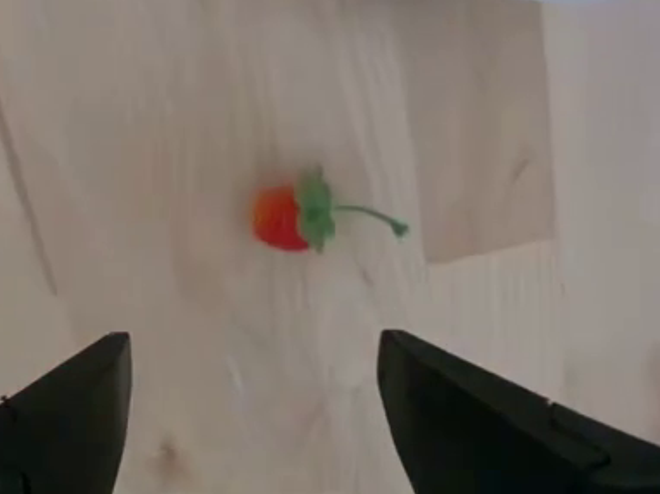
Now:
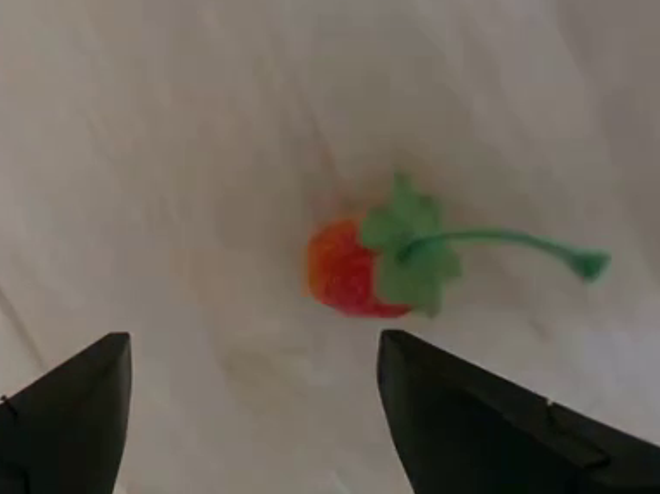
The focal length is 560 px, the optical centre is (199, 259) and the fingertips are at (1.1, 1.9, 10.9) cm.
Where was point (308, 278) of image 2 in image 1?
[252, 216]
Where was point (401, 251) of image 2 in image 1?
[310, 211]
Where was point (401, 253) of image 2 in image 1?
[310, 212]
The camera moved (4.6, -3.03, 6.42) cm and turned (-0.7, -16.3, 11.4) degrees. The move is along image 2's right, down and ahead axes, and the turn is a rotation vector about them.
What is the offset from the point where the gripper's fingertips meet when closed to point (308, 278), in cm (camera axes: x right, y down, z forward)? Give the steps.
Same point in image 1: (252, 216)
Lens distortion: small
With the camera's turn undone = (252, 216) rotated by (0.7, 16.3, -11.4) degrees = (410, 179)
Disparity in x = 410 − 308 = 102 px
Pixels from centre = 410 − 199 = 211 px
Depth = (focal length × move right − pixels from centre × move ahead) / disparity = (560 × 4.6 − 211 × 6.42) / 102 = (2576 − 1354.62) / 102 = 1221.38 / 102 = 12.0 cm
Right of the camera = (x − centre x) × depth / focal length = (308 − 199) × 12.0 / 560 = 2.3 cm
Down from the camera = (y − centre y) × depth / focal length = (278 − 259) × 12.0 / 560 = 0.4 cm
Offset = (right, down, depth) − fingertips = (2.3, 0.4, 12.0) − (1.1, 1.9, 10.9) = (1.2, -1.5, 1.1) cm
Between the fingers? no
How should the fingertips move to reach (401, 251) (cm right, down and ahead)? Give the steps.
Same point in image 1: (310, 211)
Lens distortion: small
With the camera's turn undone = (310, 211) rotated by (0.7, 16.3, -11.4) degrees = (475, 159)
Disparity in y = 159 − 251 = -92 px
Pixels from centre = 159 − 259 = -100 px
Depth = (focal length × move down − pixels from centre × move ahead) / disparity = (560 × (-3.03) − (-100) × 6.42) / (-92) = (-1696.8 − (-642)) / (-92) = -1054.8 / (-92) = 11.5 cm
Right of the camera = (x − centre x) × depth / focal length = (401 − 199) × 11.5 / 560 = 4.1 cm
Down from the camera = (y − centre y) × depth / focal length = (251 − 259) × 11.5 / 560 = -0.2 cm
Offset = (right, down, depth) − fingertips = (4.1, -0.2, 11.5) − (1.1, 1.9, 10.9) = (3.0, -2.1, 0.6) cm
Between the fingers? maybe
